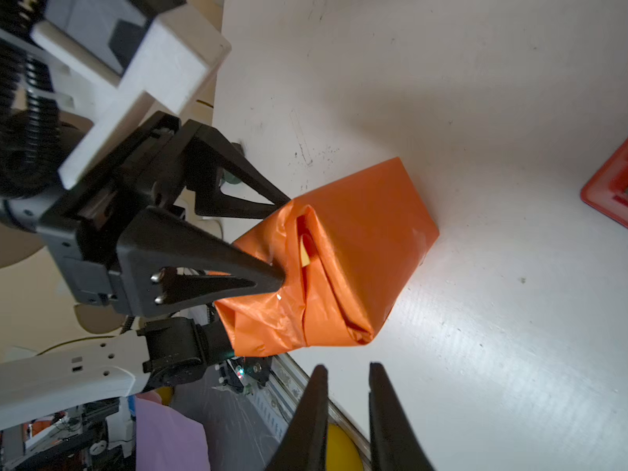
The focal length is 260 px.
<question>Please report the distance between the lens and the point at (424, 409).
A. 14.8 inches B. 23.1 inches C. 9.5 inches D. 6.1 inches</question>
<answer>C. 9.5 inches</answer>
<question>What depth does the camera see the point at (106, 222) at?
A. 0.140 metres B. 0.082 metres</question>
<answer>A. 0.140 metres</answer>
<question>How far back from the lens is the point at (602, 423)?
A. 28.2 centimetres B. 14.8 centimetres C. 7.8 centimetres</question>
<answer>B. 14.8 centimetres</answer>
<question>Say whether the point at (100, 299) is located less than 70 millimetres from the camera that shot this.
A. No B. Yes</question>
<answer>A. No</answer>
